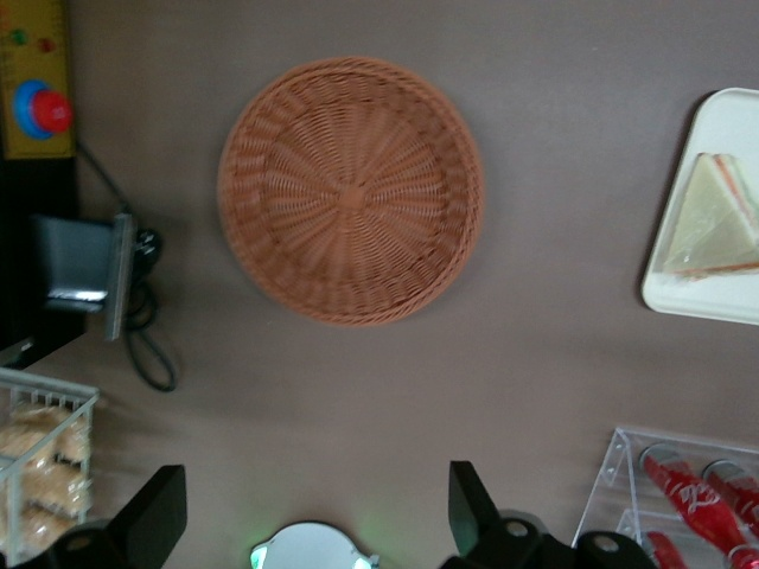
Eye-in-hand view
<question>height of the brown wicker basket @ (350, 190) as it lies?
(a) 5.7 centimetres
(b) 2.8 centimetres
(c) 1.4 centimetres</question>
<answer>a</answer>
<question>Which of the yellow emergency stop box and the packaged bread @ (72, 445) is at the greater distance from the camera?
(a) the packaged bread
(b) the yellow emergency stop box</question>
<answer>a</answer>
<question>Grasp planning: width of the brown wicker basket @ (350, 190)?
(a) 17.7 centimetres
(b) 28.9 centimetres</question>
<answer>b</answer>
